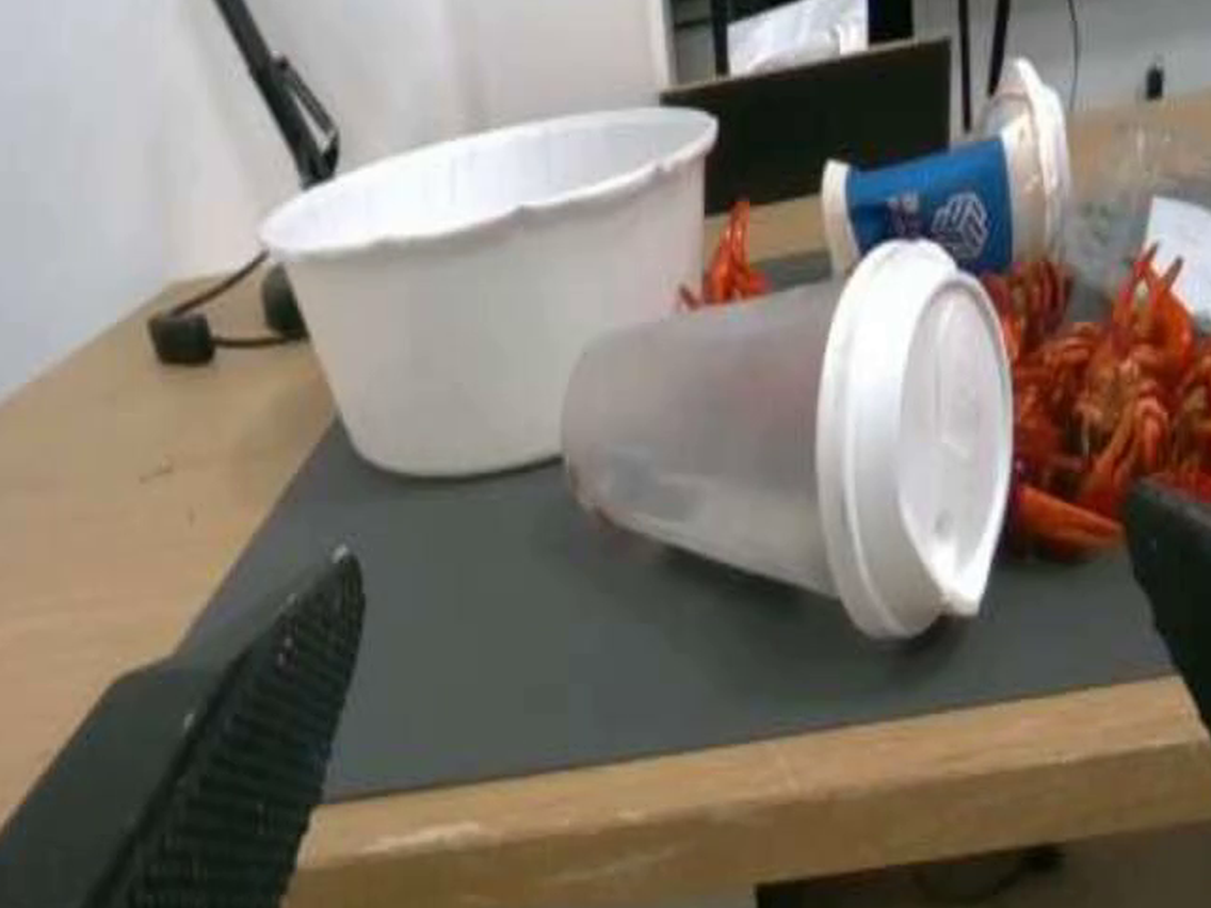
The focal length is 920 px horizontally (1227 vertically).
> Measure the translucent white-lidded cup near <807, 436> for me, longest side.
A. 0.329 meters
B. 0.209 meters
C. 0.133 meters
C. 0.133 meters
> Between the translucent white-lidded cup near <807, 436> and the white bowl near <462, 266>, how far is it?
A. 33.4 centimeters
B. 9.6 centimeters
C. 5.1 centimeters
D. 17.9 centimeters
D. 17.9 centimeters
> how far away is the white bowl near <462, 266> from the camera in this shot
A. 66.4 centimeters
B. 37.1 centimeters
B. 37.1 centimeters
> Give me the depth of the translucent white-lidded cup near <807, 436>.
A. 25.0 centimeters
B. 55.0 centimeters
A. 25.0 centimeters
